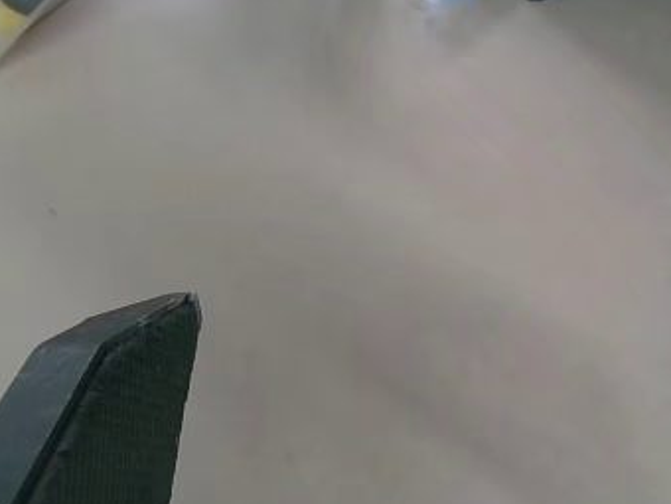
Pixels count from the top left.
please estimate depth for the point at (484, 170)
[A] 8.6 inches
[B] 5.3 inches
A
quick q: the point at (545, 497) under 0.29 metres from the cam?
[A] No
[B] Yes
B
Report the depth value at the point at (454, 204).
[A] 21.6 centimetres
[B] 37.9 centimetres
A
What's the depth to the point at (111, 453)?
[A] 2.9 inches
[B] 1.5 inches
A
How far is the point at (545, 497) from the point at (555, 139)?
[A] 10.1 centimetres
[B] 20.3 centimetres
A
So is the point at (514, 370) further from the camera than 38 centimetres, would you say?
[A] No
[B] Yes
A
